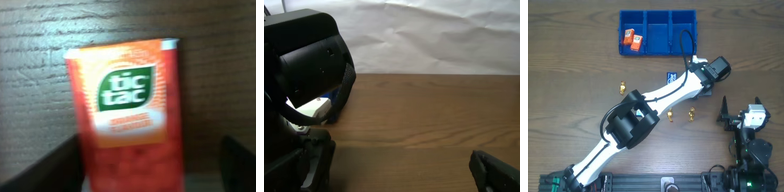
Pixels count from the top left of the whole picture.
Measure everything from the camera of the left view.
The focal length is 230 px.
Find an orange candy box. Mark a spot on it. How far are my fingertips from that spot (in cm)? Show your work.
Where the fingertips would meet: pixel (149, 150), depth ≈ 9.6 cm
Orange candy box: pixel (125, 113), depth ≈ 8.0 cm
Forward = object depth - fingertip depth = 8.0 - 9.6 = -1.6 cm
Right of the fingertips ≈ -0.8 cm
Down from the fingertips ≈ -1.9 cm
Total distance = √(forward² + right² + down²) = √((-1.6)² + (-0.8)² + (-1.9)²) = 2.6 cm
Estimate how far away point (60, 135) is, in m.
0.10
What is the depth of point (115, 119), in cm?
8.0
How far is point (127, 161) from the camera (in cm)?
8.3
